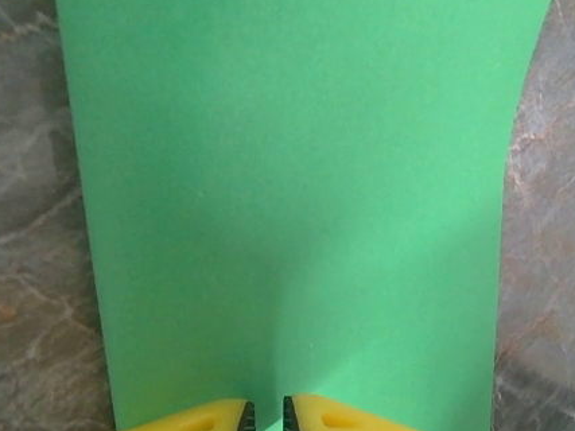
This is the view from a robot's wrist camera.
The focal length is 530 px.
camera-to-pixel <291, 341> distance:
0.09 meters
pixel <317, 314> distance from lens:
0.10 meters
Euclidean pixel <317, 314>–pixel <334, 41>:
0.05 meters
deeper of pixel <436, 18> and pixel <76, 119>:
Pixel <436, 18>
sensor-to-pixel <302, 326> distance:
0.09 meters
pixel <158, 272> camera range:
0.08 meters
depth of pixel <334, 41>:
0.08 meters
